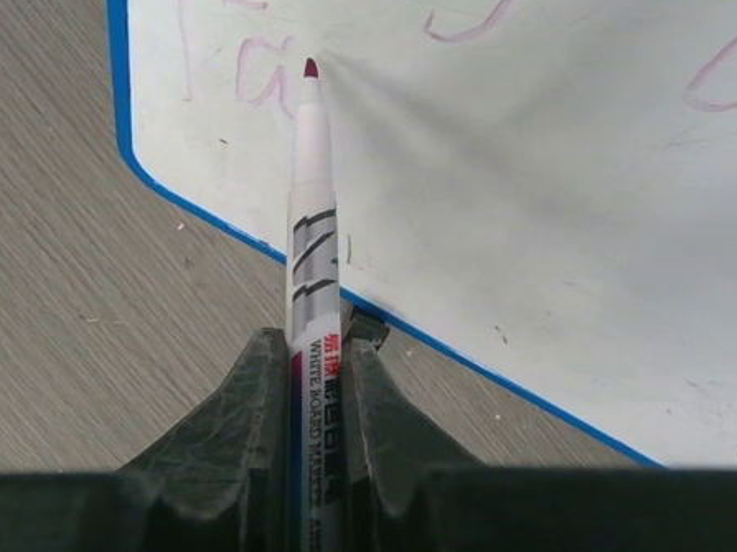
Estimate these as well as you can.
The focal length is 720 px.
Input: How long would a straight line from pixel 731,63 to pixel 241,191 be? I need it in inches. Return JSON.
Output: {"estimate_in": 6.0}
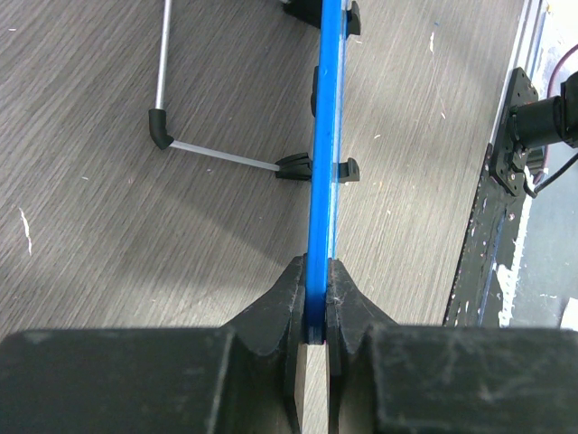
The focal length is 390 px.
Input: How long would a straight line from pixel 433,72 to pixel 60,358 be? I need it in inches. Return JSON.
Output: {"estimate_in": 19.5}
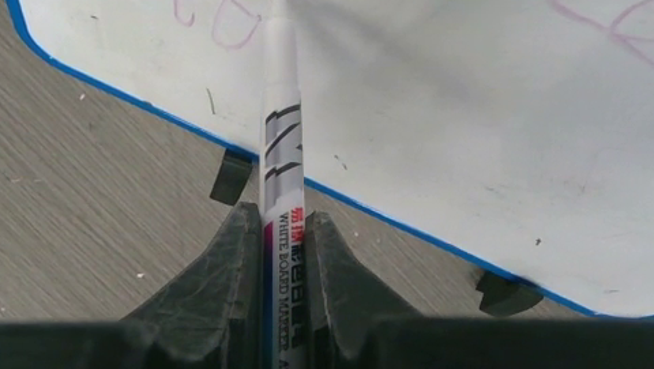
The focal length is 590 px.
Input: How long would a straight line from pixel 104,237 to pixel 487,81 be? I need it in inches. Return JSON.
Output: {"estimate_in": 8.4}
